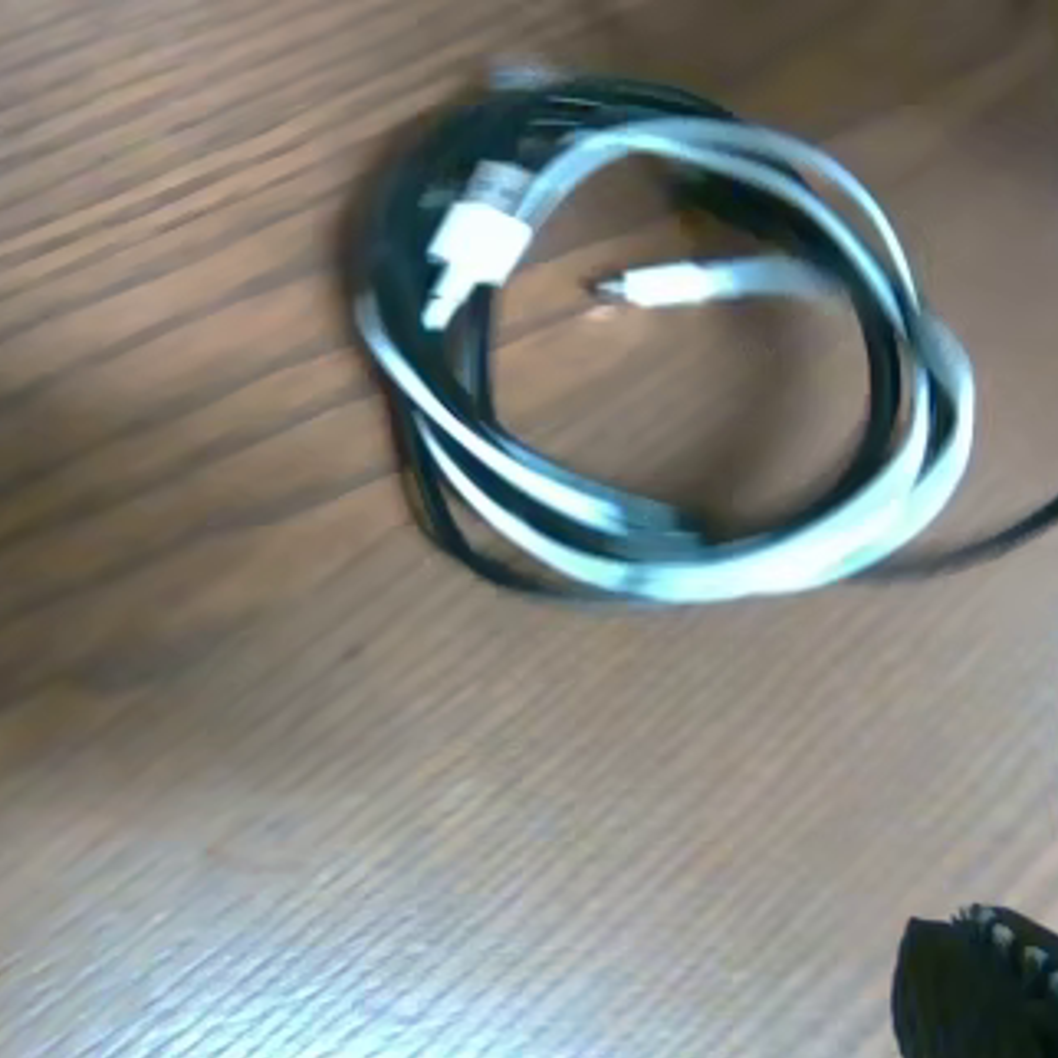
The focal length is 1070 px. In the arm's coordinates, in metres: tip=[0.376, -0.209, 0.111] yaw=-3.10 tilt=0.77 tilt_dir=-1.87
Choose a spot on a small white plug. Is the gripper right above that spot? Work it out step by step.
Small white plug: at (478, 241)
Going straight down, the gripper lands at: (227, 917)
Offset right in the picture ≈ 0.044 m
Offset up in the picture ≈ 0.144 m
Picture right, in the arm's axes = (cos(yaw), sin(yaw)) = (cos(-3.10), sin(-3.10)) = (-0.999, -0.042)
Picture up, in the arm's axes = (-sin(yaw), cos(yaw)) = (0.042, -0.999)
Move = offset right × picture right + offset up × picture up = 0.044 × (-0.999, -0.042) + 0.144 × (0.042, -0.999) = (-0.038, -0.146) m
Target = tip + move = (0.376, -0.209) + (-0.038, -0.146) = (0.338, -0.355) m
Distance to move = √((-0.038)² + (-0.146)²) = 0.151 m
Lined up (within 0.02 m)? 0.151 ≥ 0.02, so no
